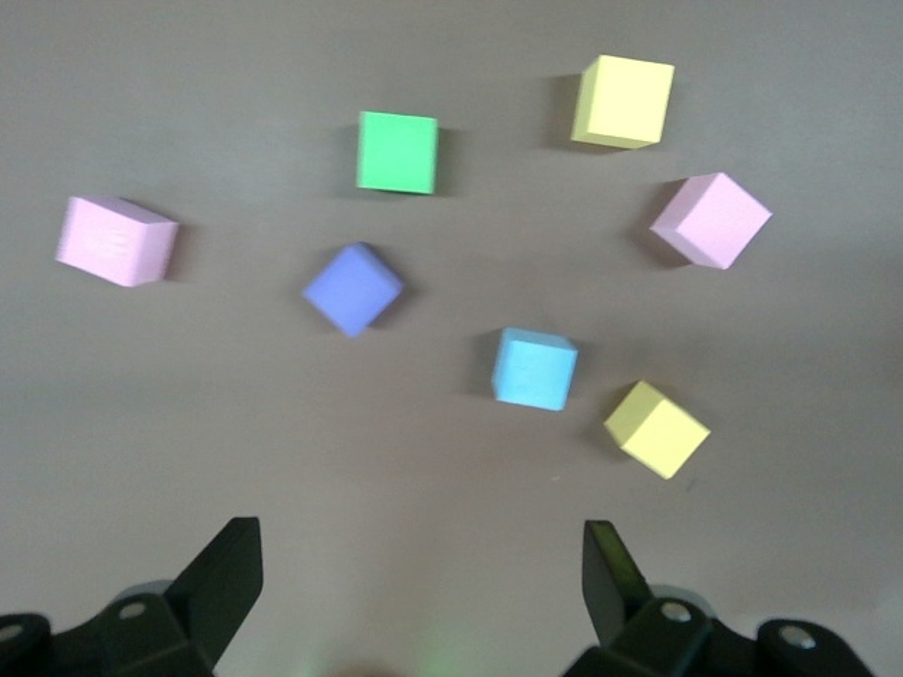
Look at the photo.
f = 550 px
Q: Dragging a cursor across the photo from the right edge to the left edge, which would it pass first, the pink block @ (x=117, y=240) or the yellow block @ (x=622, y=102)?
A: The yellow block
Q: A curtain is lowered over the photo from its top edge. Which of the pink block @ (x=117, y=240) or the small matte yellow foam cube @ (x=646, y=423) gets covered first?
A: The pink block
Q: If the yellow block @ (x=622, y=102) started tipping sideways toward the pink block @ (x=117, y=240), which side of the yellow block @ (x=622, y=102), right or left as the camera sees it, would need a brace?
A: Left
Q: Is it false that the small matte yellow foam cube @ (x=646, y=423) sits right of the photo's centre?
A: No
